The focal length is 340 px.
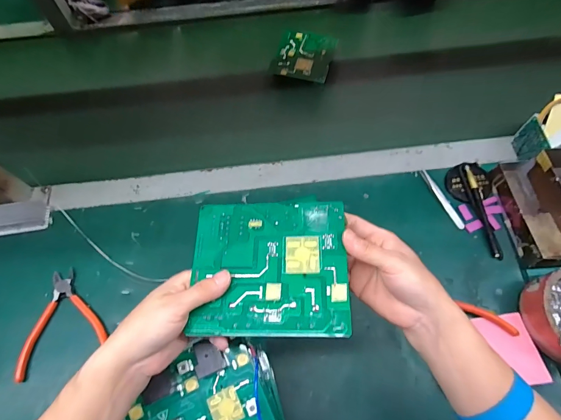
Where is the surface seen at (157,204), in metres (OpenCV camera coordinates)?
(-0.201, -0.009, 0.558)

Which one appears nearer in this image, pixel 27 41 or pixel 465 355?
pixel 465 355

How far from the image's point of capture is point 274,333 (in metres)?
0.26

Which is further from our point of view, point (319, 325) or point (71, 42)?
point (71, 42)

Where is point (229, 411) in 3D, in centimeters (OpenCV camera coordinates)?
(-4.8, 19.1, 31.9)

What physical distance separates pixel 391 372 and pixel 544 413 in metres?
0.20

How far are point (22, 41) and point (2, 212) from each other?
0.45 m

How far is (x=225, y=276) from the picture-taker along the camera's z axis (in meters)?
0.28

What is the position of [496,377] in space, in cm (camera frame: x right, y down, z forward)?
(16.5, 12.8, 25.5)

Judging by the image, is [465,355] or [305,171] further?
[305,171]

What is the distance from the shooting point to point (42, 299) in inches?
19.19

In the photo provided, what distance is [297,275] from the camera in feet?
0.92

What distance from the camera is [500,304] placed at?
0.47 m

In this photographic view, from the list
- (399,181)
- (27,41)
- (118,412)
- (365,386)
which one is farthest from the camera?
(27,41)

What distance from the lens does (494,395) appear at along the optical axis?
0.25 meters

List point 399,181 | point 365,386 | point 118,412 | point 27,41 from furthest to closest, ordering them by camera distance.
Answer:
1. point 27,41
2. point 399,181
3. point 365,386
4. point 118,412

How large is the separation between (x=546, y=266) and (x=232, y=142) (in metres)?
0.56

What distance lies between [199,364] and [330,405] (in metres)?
0.20

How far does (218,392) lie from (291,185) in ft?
1.11

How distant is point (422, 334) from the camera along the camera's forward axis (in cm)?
27.7

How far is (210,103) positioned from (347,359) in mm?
530

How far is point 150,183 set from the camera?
580mm

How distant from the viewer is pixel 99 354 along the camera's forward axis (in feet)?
0.82
